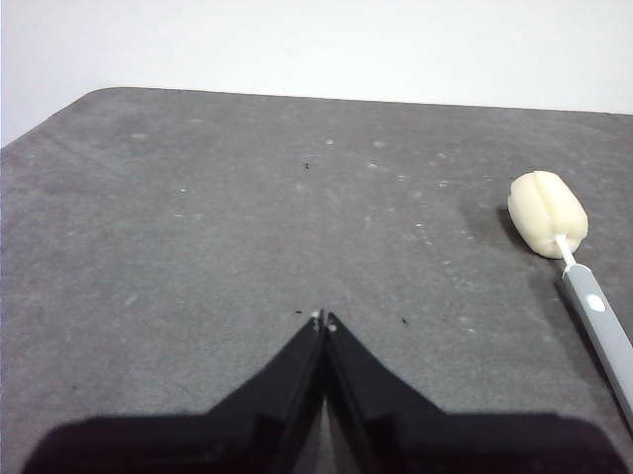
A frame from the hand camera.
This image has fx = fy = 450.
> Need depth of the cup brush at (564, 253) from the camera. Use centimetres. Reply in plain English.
Measured from the camera, the cup brush at (564, 253) is 35.4 cm away.
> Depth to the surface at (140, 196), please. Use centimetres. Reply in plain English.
The camera sees the surface at (140, 196) at a depth of 43.5 cm.
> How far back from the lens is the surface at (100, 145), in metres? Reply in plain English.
The surface at (100, 145) sits 0.532 m from the camera.
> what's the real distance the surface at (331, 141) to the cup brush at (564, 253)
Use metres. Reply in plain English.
The surface at (331, 141) and the cup brush at (564, 253) are 0.324 m apart.
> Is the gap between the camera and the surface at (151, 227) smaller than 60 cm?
Yes
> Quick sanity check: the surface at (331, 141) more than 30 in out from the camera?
No
